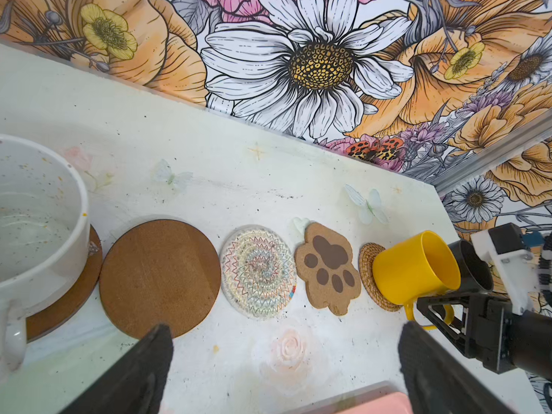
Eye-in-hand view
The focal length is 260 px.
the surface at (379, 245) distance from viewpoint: 18.2 in
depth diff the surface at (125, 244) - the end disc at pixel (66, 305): 1.5 in
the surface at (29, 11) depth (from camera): 11.6 in
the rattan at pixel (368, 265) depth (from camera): 16.7 in
